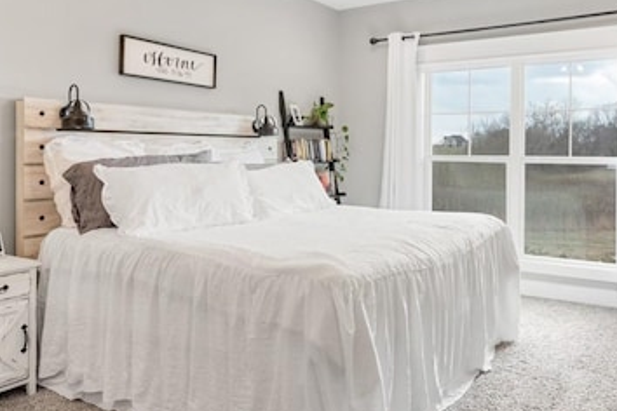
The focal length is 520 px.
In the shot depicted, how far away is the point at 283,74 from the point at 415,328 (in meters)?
3.10

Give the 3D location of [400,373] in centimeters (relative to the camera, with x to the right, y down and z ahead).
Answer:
(38, 67, 214)

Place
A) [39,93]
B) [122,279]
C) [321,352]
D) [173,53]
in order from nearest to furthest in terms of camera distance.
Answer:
[321,352] → [122,279] → [39,93] → [173,53]

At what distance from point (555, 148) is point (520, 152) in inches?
11.6

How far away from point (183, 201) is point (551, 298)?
3113 millimetres

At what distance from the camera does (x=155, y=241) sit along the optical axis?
256 centimetres

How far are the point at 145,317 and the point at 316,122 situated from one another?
2794 millimetres

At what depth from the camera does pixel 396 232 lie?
2.67 m

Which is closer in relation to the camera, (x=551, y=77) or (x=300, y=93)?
(x=551, y=77)

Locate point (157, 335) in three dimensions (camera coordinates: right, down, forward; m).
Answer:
(-0.64, 0.56, 2.44)

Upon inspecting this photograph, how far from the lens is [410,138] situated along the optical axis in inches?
190

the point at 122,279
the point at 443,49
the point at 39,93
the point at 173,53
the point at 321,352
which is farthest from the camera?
the point at 443,49

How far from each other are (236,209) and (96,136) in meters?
0.97

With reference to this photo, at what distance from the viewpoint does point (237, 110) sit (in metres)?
4.36

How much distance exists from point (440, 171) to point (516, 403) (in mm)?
2758

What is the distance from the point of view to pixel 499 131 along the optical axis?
454 centimetres

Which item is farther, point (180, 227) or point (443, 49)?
point (443, 49)

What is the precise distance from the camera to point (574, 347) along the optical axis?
3.18 metres

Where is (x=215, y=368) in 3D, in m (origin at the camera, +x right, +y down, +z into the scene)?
(-0.36, 0.64, 2.22)

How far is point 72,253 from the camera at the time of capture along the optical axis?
2828 mm

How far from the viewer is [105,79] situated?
3.47 m

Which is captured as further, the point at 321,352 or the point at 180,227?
the point at 180,227

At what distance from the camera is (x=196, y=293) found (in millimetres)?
2273
